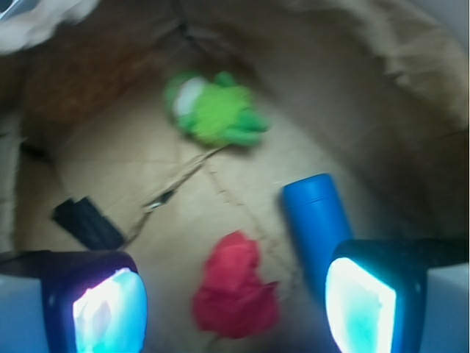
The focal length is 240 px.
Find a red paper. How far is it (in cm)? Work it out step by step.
Location: (236, 290)
Edges: (235, 232), (235, 338)
Span in pixels = 338 - 232 = 106 px
Actual span ≈ 5.9 cm
Distance from the camera = focal length * actual span / span in pixels = 240 * 5.9 / 106 = 13.4 cm
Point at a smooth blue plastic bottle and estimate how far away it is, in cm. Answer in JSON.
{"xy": [317, 220], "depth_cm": 14.2}
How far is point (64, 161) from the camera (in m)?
0.18
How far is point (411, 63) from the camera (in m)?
0.09
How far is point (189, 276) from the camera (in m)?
0.17
